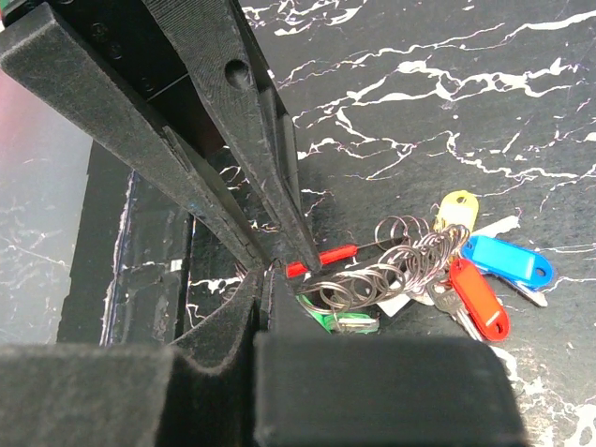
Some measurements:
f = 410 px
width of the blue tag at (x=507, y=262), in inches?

I'd say 0.7 inches.

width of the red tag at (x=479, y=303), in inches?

I'd say 0.7 inches.

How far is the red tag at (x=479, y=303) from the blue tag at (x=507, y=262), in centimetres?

Around 2.7 centimetres.

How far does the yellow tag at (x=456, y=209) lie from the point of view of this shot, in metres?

0.244 metres, roughly.

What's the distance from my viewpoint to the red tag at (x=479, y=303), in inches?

About 8.7 inches.

